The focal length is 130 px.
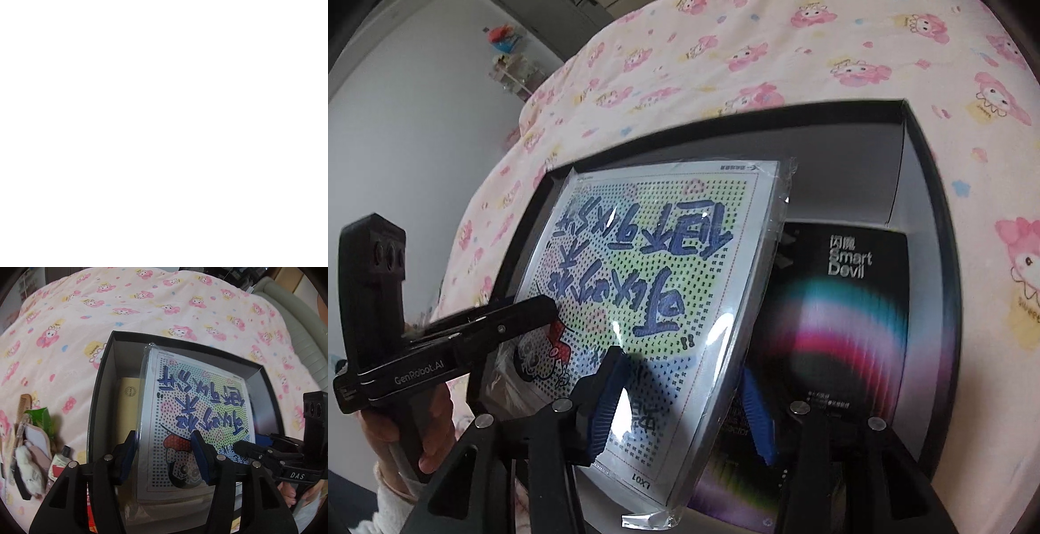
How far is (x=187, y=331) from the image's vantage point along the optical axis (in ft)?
1.052

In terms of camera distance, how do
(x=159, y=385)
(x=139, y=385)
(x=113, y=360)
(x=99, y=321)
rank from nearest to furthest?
1. (x=159, y=385)
2. (x=113, y=360)
3. (x=139, y=385)
4. (x=99, y=321)

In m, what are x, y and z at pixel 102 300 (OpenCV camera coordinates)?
(-0.230, -0.382, 0.322)

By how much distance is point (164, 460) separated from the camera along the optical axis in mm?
106

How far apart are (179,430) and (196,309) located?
50.7 centimetres

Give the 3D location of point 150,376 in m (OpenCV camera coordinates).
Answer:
(-0.014, -0.026, 0.130)

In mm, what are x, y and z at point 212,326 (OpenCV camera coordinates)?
(182, -276, 383)

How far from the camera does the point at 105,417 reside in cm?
13.6

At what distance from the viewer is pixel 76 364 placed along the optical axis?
20.0 centimetres

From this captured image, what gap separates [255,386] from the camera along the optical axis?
8.90 inches

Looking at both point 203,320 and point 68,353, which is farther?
point 203,320

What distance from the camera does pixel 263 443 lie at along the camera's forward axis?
0.453ft

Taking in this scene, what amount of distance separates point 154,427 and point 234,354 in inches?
7.01

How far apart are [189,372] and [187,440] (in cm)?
7.9

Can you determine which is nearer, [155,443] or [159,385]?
[155,443]

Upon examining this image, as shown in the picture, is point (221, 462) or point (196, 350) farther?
point (196, 350)

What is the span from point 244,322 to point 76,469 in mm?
698

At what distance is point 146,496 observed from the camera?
89mm

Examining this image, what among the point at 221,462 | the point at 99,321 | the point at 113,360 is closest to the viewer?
the point at 221,462

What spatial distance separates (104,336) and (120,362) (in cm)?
11.6

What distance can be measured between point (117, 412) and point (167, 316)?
13.73 inches

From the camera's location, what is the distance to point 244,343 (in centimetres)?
38.2

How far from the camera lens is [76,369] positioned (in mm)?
197
